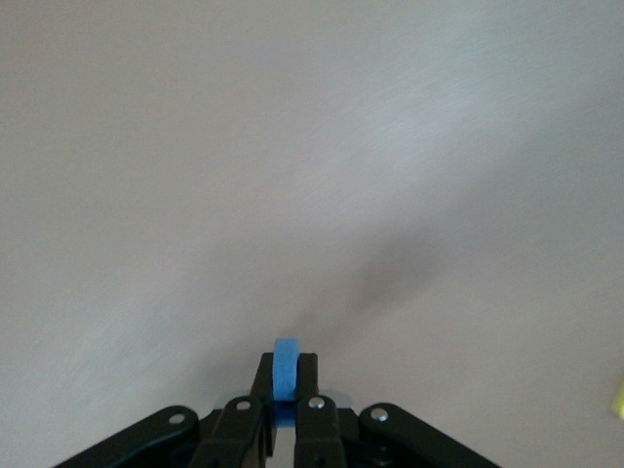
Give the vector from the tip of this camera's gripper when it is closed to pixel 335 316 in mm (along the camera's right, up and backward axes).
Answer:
(23, 13, -53)

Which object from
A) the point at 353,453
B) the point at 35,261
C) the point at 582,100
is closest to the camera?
the point at 353,453

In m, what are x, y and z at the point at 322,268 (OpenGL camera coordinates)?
(0.005, -0.019, -0.216)

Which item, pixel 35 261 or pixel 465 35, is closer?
pixel 465 35

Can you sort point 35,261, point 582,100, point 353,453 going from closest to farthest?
point 353,453 < point 582,100 < point 35,261

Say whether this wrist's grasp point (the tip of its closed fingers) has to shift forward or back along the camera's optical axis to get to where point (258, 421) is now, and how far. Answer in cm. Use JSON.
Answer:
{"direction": "back", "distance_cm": 5.4}

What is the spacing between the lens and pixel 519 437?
0.21m

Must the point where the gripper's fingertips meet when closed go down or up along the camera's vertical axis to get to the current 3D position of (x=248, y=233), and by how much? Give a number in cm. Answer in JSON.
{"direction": "up", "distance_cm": 6.1}

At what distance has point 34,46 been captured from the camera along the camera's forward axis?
0.22 metres

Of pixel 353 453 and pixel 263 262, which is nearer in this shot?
pixel 353 453

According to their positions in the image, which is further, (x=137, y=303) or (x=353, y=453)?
(x=137, y=303)

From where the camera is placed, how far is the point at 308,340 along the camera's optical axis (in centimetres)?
21.9

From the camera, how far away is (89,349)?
228 millimetres

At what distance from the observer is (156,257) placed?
0.22 m

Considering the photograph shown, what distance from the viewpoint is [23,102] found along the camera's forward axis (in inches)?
8.69

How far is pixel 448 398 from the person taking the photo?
21.6 centimetres

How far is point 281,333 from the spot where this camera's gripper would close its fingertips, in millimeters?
56

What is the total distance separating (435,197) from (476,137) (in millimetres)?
39

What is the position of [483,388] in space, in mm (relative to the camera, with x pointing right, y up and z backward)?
(97, -88, -214)

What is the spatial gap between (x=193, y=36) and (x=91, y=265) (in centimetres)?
14.7

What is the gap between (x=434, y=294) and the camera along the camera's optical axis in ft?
0.70

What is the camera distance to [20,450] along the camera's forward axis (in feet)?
0.77

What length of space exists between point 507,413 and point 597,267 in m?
0.10

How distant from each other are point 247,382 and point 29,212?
16.6 centimetres

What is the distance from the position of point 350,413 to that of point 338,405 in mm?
95

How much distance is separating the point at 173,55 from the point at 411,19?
0.14m

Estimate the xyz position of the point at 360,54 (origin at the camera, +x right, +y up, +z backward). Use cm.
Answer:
(2.6, 10.0, -20.7)
